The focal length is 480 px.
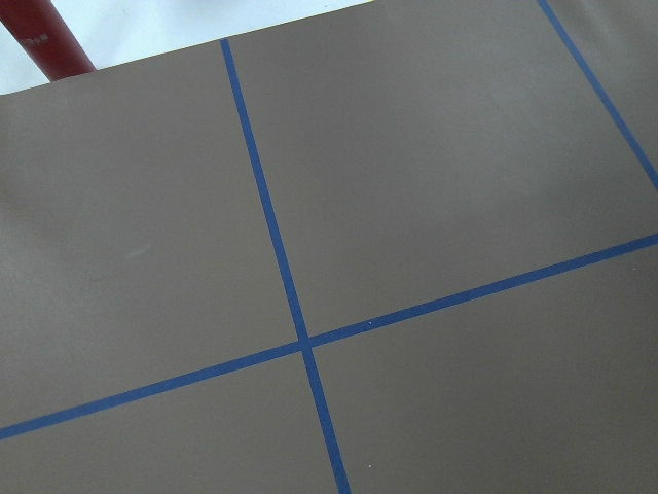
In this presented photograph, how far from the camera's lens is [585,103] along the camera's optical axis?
21.05 inches

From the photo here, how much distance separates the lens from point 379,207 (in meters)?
0.498

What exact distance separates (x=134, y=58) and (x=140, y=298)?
40.9 cm

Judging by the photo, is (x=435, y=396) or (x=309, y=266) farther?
(x=309, y=266)

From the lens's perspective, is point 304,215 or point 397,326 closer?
point 397,326

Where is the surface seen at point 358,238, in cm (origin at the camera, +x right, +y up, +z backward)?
(2.9, 1.2, -48.7)

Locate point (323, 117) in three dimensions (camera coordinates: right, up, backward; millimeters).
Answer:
(-7, 149, -540)

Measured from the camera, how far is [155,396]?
1.440 ft

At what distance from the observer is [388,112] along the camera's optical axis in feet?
1.770

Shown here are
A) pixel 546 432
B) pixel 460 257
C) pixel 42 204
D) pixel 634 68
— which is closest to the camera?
pixel 546 432

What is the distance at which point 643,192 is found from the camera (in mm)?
494

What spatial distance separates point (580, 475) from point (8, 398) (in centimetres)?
51.6

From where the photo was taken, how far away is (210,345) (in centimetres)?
45.4

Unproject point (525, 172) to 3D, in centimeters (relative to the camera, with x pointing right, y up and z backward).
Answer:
(20.8, 8.2, -50.6)

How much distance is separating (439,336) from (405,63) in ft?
1.056

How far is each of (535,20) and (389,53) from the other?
185mm

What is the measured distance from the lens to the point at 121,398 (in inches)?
17.29

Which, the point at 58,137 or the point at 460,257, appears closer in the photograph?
the point at 460,257

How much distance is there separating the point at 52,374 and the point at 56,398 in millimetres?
24

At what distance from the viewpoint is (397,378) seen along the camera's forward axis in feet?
1.435

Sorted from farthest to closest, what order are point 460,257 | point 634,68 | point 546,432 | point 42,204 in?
point 634,68 → point 42,204 → point 460,257 → point 546,432

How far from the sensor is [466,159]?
1.688ft

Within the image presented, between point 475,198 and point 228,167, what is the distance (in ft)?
0.870
